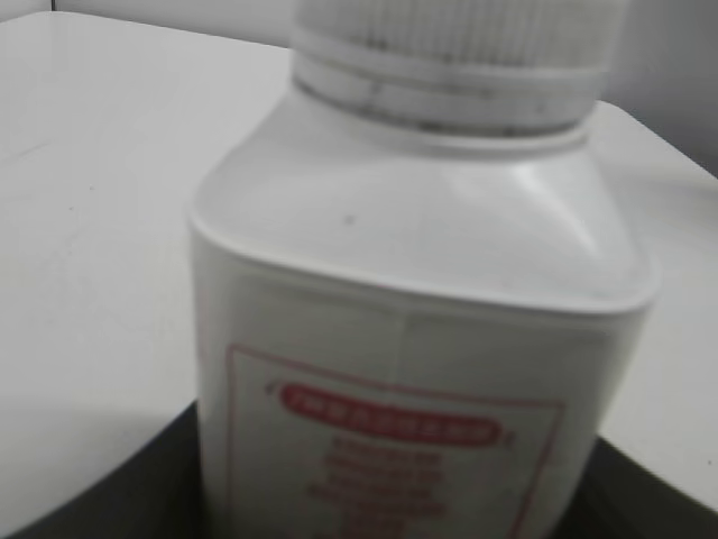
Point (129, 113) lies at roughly 326mm from the camera.
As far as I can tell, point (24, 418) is 139mm from the camera.
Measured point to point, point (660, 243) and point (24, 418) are 296mm apart.
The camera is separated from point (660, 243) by 299mm.
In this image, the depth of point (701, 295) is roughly 256mm.
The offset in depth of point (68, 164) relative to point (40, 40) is -160mm.
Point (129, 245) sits 213mm from the camera.
